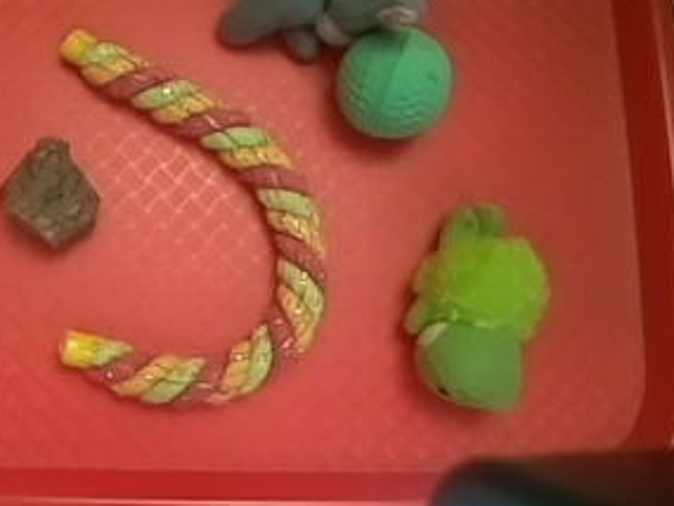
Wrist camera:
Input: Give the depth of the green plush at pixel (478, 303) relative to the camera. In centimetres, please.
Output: 29.1 centimetres
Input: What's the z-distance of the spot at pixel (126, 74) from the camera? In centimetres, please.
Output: 28.8 centimetres
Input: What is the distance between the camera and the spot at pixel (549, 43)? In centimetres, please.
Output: 34.7 centimetres
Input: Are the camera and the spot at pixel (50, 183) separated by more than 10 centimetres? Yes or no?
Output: yes
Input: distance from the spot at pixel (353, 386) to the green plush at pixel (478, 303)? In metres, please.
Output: 0.056 metres
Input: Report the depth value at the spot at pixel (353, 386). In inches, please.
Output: 12.1 inches
